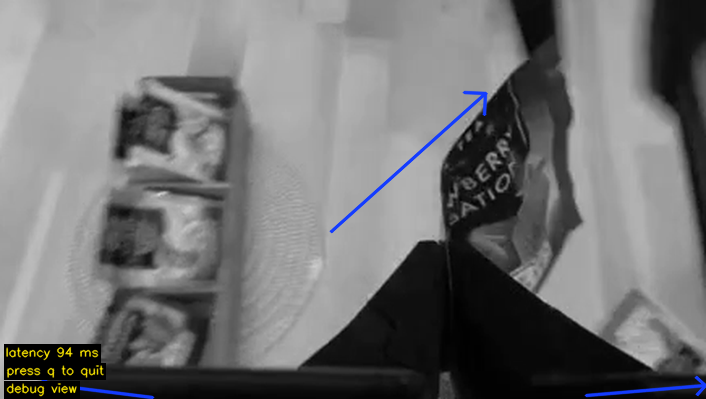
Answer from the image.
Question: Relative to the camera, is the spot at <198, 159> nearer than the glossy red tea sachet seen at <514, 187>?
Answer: No.

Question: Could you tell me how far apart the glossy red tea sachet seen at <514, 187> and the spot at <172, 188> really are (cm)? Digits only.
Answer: 32.9

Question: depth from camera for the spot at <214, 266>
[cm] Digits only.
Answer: 39.3

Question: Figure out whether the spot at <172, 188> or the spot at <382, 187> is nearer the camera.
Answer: spot at <172, 188>

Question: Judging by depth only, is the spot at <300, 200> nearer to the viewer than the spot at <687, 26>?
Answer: No.

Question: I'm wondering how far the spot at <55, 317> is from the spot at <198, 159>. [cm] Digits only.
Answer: 16.3

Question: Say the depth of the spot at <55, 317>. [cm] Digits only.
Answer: 41.2

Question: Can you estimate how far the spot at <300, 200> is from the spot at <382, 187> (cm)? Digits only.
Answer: 7.2

